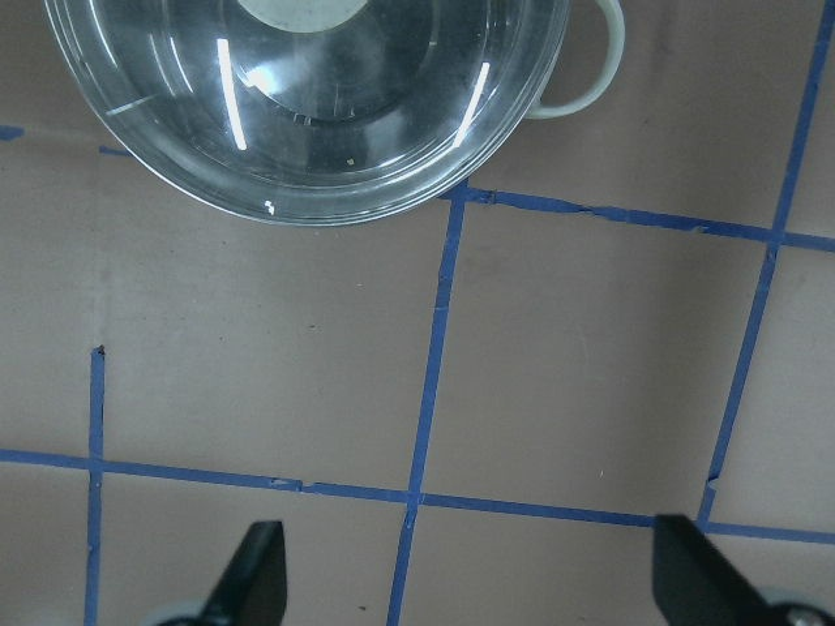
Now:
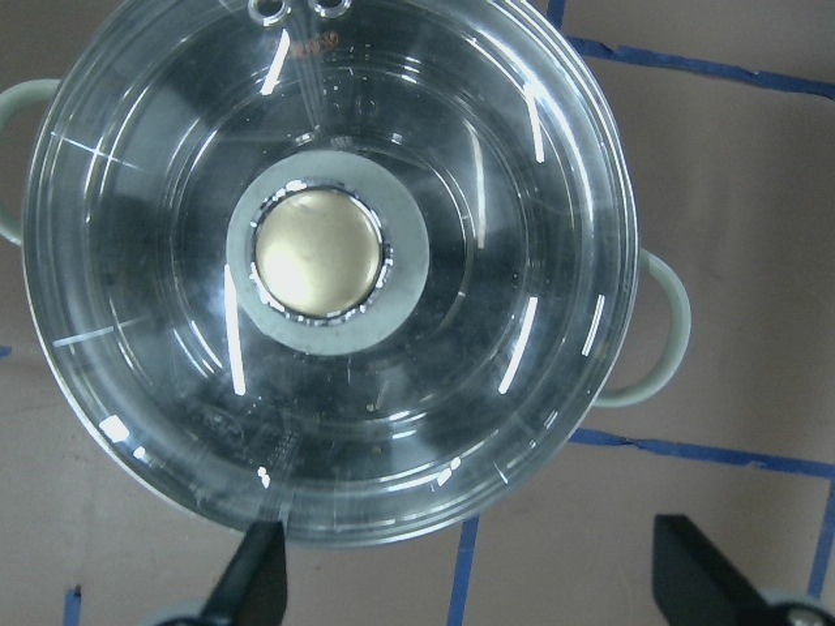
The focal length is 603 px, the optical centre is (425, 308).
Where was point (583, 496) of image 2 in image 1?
[545, 259]
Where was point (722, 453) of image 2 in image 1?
[669, 218]
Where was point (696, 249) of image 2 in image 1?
[650, 24]
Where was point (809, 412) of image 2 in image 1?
[750, 181]
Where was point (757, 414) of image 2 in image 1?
[702, 182]
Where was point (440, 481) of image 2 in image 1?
[407, 184]
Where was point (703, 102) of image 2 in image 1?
out of view
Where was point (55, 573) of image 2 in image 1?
[80, 334]
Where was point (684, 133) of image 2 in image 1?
out of view
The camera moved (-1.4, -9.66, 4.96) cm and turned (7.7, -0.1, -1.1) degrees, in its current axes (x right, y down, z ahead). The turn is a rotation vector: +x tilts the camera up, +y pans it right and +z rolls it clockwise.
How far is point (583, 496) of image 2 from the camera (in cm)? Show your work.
Same point in image 1: (545, 259)
Lens distortion: small
Corrected for the turn = (545, 259) rotated by (-7.7, 0.1, 1.1) degrees = (546, 342)
Shift in y = 342 − 496 = -154 px
Pixels from centre = 342 − 308 = 34 px
Depth = (focal length × move down − pixels from centre × move ahead) / shift = (603 × (-9.66) − 34 × 4.96) / (-154) = (-5824.98 − 168.64) / (-154) = -5993.62 / (-154) = 38.9 cm
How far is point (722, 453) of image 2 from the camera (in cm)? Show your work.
Same point in image 1: (669, 218)
Lens distortion: small
Corrected for the turn = (669, 218) rotated by (-7.7, 0.1, 1.1) degrees = (669, 304)
Shift in y = 304 − 453 = -149 px
Pixels from centre = 304 − 308 = -4 px
Depth = (focal length × move down − pixels from centre × move ahead) / shift = (603 × (-9.66) − (-4) × 4.96) / (-149) = (-5824.98 − (-19.84)) / (-149) = -5805.14 / (-149) = 39.0 cm
